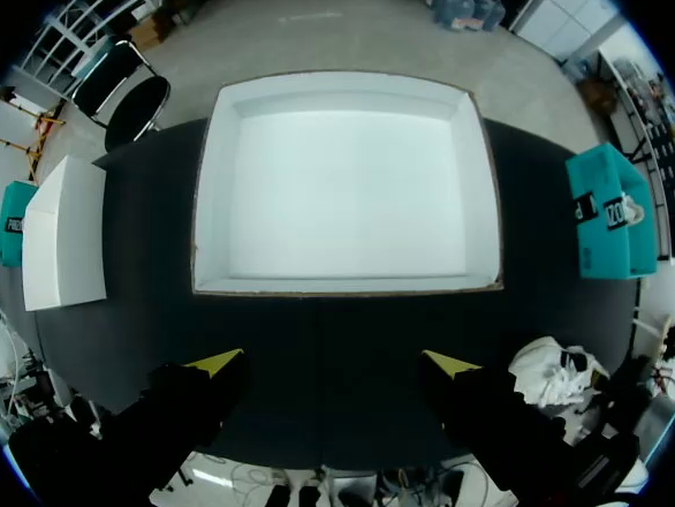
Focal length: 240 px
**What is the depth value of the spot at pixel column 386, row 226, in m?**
Roughly 0.352m.

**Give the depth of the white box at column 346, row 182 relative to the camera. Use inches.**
Its depth is about 14.0in.

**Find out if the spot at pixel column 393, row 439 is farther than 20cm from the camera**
Yes

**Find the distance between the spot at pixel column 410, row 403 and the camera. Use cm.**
Approximately 34.0cm.

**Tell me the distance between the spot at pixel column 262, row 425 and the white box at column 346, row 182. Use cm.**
Looks like 43.6cm.

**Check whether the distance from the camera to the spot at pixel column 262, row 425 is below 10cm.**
No

